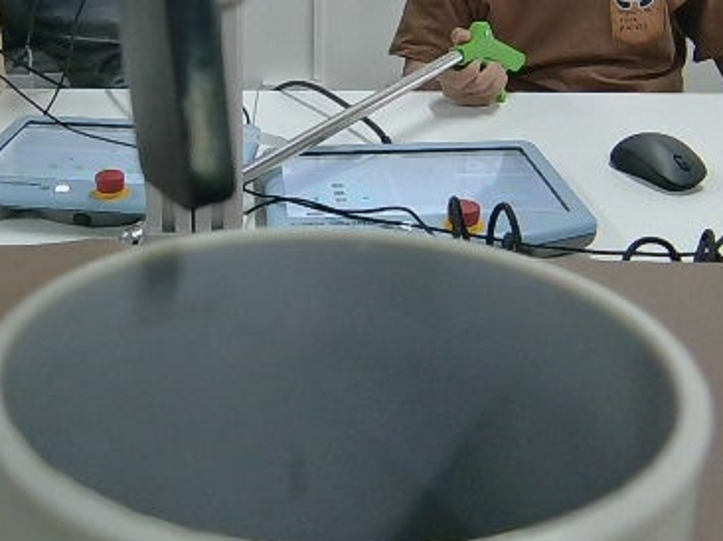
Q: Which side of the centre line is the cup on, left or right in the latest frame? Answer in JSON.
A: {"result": "left"}
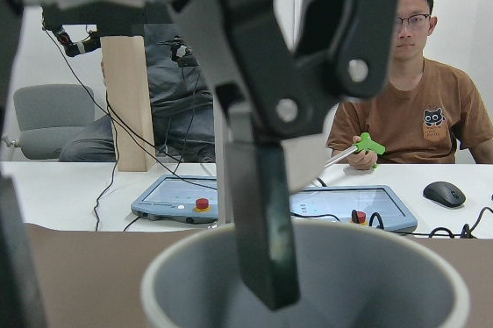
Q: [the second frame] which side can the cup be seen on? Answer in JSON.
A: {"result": "right"}
